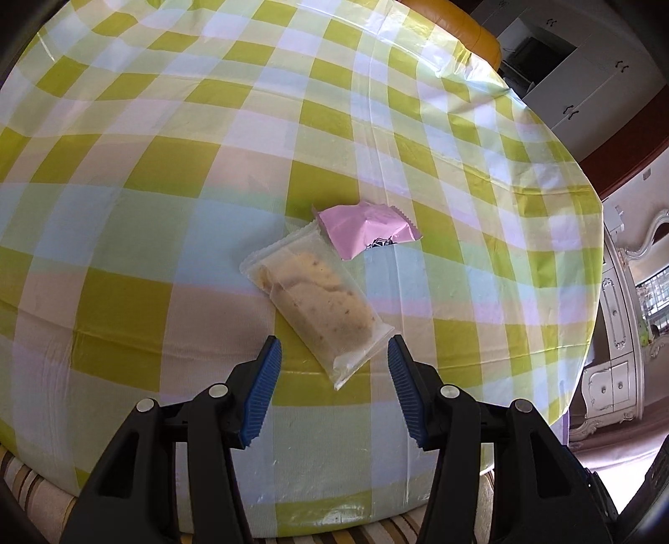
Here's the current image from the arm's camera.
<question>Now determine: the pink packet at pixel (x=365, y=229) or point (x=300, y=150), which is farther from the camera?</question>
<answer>point (x=300, y=150)</answer>
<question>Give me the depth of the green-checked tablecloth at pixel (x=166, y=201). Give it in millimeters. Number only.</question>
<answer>128</answer>
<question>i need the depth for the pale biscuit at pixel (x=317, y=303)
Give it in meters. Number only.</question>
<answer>0.128</answer>
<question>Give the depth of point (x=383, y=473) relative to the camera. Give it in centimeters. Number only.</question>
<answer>12.0</answer>
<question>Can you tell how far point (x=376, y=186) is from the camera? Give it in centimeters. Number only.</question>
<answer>21.0</answer>
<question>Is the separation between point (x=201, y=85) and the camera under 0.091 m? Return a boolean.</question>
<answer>False</answer>
